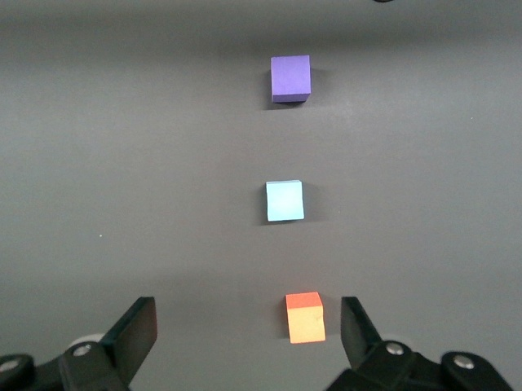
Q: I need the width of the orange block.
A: About 0.058 m.
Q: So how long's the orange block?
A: About 0.082 m.
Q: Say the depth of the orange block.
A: About 0.544 m.
